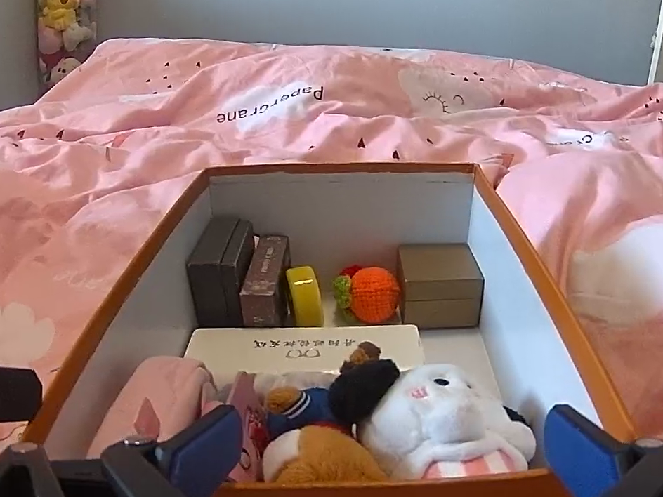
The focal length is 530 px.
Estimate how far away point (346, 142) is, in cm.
69.1
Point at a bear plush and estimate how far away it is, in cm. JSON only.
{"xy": [305, 403], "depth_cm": 23.9}
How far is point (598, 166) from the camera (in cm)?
50.0
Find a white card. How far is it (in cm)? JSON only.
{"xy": [305, 352], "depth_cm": 33.6}
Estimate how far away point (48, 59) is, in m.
1.690
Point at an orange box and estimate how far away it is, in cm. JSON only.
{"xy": [73, 377], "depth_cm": 18.9}
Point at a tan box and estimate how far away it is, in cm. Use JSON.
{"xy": [438, 284], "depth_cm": 39.0}
